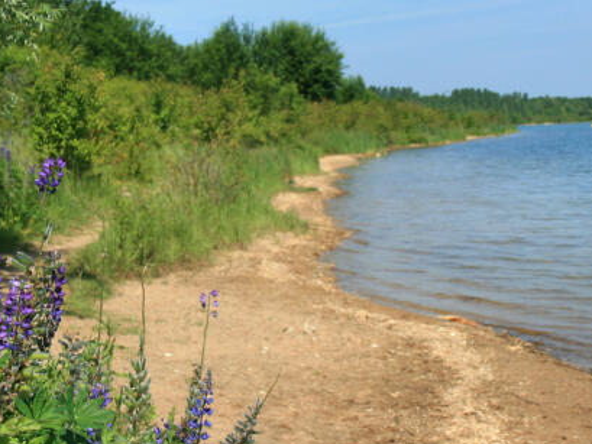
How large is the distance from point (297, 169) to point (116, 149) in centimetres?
1831

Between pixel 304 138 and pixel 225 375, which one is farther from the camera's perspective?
pixel 304 138

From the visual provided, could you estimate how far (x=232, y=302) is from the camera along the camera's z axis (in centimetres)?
1026

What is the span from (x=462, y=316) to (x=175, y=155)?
253 inches

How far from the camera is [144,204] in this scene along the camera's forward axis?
12468 millimetres

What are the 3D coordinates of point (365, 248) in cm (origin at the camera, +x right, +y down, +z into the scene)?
(130, 47, 1620)

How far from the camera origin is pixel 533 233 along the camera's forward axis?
1776 centimetres

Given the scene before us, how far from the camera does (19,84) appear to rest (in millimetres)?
12545

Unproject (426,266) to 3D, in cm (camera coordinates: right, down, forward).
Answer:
(214, 72, 1423)

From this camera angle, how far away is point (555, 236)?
17346mm

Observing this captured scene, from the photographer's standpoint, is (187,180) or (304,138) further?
(304,138)

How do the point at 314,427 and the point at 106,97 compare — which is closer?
the point at 314,427

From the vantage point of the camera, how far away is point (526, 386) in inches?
305

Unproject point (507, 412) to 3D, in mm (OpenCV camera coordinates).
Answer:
(1689, 1517, 7028)

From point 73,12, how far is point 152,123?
14995 millimetres

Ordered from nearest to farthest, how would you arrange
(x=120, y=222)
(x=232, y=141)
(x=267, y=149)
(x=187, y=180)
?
(x=120, y=222), (x=187, y=180), (x=232, y=141), (x=267, y=149)

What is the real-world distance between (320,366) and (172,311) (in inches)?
85.5

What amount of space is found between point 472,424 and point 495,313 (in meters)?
4.32

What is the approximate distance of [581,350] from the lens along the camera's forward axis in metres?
9.11

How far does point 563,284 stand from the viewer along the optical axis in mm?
12548

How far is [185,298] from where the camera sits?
10220 millimetres

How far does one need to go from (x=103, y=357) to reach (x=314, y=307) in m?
7.32

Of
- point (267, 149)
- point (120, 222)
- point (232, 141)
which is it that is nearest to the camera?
point (120, 222)
